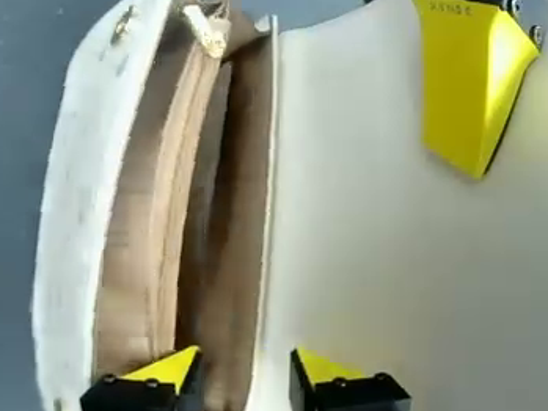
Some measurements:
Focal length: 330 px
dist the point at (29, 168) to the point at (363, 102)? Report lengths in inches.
I'd say 7.6 inches.

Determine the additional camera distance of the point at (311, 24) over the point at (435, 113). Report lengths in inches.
I'd say 14.2 inches.

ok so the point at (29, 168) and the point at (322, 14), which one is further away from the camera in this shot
The point at (322, 14) is further away.

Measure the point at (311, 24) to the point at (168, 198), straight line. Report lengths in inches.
That's roughly 17.1 inches.

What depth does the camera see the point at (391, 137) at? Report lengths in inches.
Its depth is about 3.8 inches.

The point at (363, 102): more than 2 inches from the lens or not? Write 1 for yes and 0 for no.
1

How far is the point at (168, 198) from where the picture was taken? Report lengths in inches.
Depth: 4.0 inches.

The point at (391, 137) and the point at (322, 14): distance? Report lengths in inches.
I get 18.4 inches.

